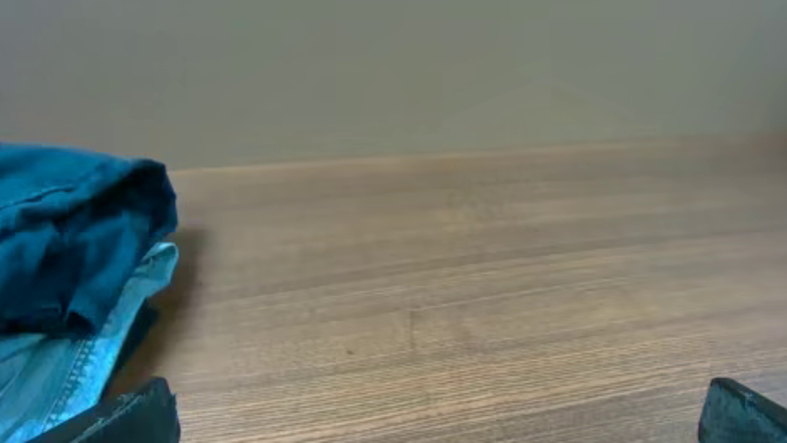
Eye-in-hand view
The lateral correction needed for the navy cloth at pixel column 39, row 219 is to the left.
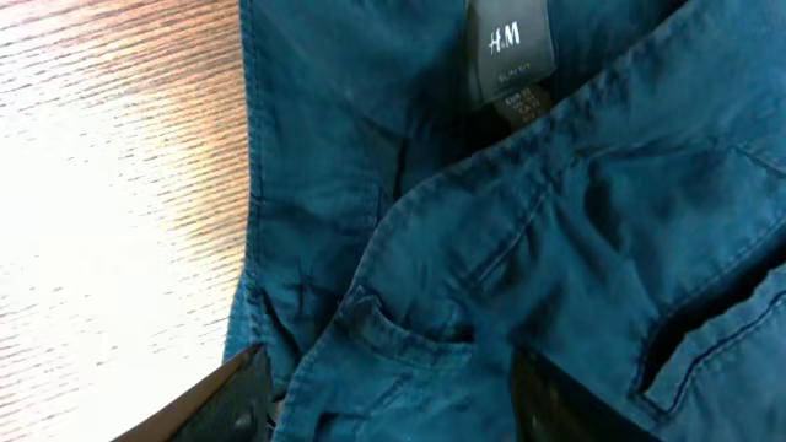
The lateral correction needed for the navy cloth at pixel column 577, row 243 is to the right.
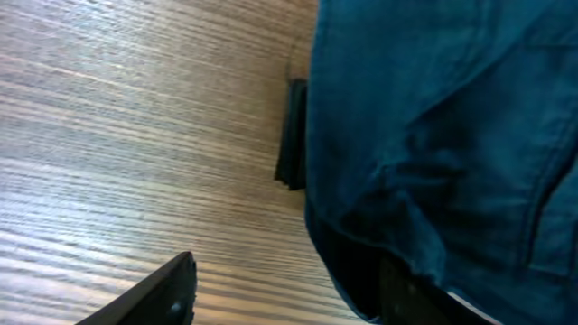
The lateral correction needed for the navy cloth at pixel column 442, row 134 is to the right.
